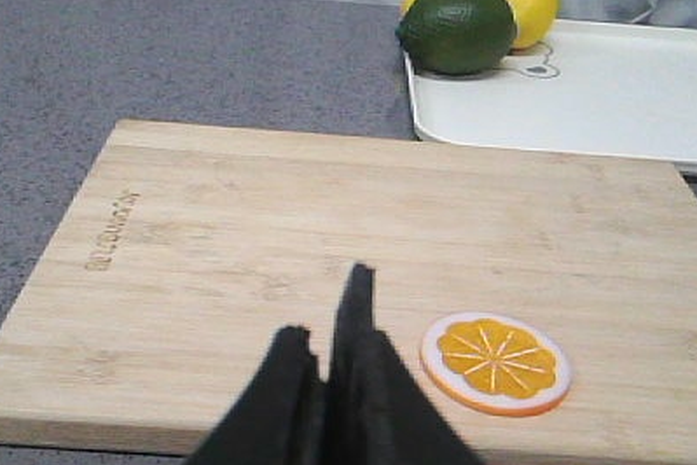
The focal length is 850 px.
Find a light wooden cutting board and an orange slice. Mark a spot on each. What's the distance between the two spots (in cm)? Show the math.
Light wooden cutting board: pixel (205, 238), depth ≈ 39.9 cm
Orange slice: pixel (496, 364), depth ≈ 33.1 cm
Difference across the image ≈ 13.2 cm
Depth difference = 39.9 - 33.1 = 6.8 cm
Total distance = √(difference across the image² + depth difference²) = √(13.2² + 6.8²) = 14.8 cm
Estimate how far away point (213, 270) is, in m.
0.378
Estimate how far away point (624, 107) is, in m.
0.615
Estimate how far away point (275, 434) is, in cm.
8.9
